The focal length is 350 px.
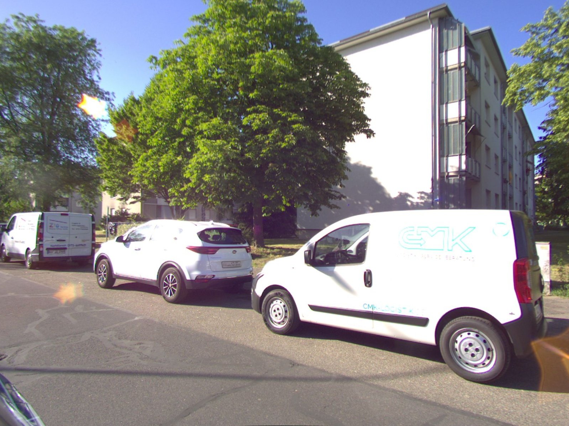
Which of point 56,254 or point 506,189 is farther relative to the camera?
point 506,189

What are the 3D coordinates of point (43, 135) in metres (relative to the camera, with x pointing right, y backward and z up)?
(-22.99, -33.92, 7.17)

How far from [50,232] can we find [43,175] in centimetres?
2220

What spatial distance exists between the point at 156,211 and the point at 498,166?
40.3 meters

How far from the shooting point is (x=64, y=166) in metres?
31.9

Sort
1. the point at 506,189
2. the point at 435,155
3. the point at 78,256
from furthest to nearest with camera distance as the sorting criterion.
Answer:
1. the point at 506,189
2. the point at 435,155
3. the point at 78,256

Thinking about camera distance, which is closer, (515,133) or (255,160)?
(255,160)

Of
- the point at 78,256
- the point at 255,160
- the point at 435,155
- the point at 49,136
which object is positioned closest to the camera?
the point at 255,160

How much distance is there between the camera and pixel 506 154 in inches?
1136

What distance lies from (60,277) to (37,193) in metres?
23.7

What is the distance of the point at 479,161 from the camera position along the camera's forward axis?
20175 mm

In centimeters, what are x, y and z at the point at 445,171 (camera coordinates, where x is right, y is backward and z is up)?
(820, -1802, 206)

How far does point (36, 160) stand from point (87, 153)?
16.1 ft

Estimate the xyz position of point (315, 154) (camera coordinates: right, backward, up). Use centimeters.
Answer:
(101, -1148, 183)

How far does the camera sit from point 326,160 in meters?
12.2

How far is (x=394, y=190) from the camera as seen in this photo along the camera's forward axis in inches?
765

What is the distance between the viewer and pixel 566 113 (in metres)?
13.1

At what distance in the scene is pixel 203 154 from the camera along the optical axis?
1297 cm

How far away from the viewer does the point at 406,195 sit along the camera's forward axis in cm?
1904

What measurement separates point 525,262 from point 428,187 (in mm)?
16028

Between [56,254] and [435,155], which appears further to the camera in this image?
[435,155]

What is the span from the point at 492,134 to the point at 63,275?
81.6 ft

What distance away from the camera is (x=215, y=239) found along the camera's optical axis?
709 cm
